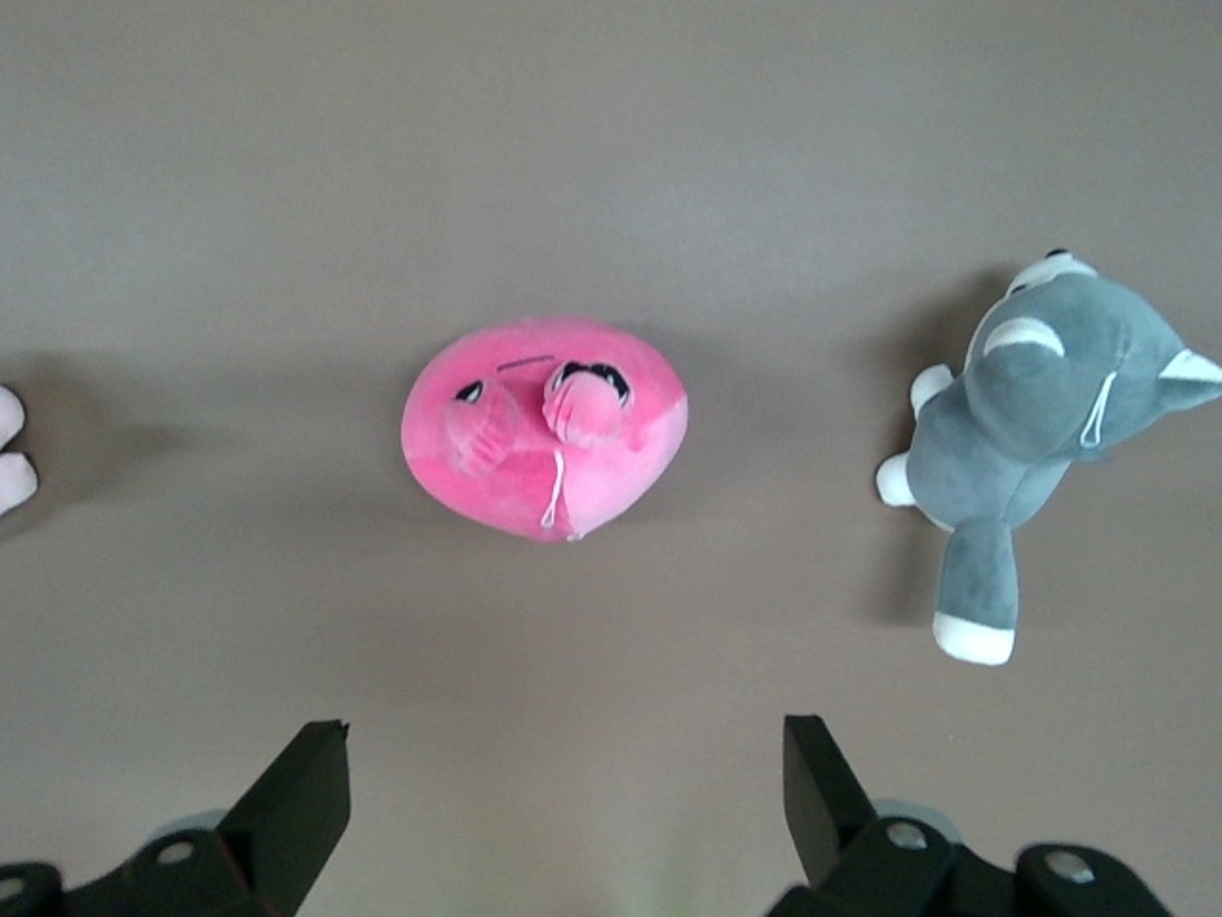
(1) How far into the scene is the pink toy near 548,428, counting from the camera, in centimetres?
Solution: Approximately 41.8 centimetres
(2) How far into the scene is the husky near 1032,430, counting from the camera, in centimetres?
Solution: Approximately 44.6 centimetres
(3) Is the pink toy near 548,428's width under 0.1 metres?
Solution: No
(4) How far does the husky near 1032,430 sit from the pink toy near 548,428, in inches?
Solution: Approximately 11.5 inches
